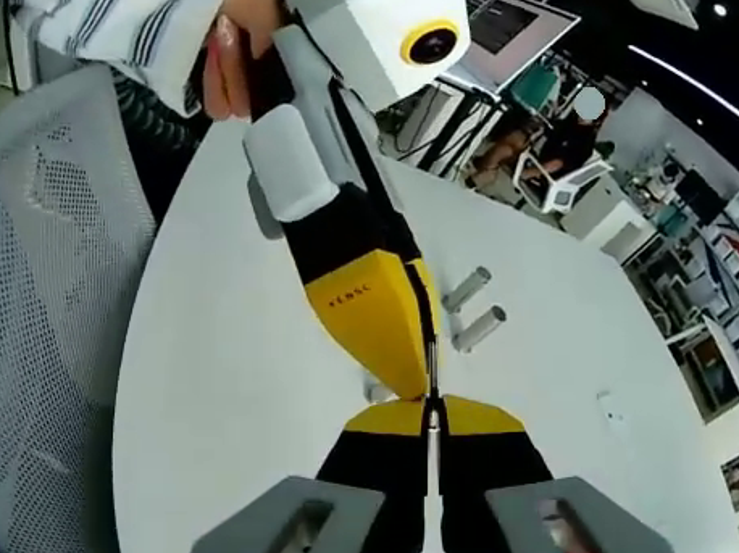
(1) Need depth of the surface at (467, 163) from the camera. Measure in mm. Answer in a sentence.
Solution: The range from the camera to the surface at (467, 163) is 2240 mm.
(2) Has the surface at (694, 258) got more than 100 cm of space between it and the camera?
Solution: yes
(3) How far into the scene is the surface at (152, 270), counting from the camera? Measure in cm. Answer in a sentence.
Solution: The camera sees the surface at (152, 270) at a depth of 24.9 cm.
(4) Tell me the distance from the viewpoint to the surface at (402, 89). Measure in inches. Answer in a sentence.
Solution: From where the picture was taken, the surface at (402, 89) is about 5.8 in away.
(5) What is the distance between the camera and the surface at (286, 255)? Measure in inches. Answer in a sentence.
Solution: In this image, the depth of the surface at (286, 255) is roughly 13.0 in.
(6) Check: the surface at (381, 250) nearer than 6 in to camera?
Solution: yes
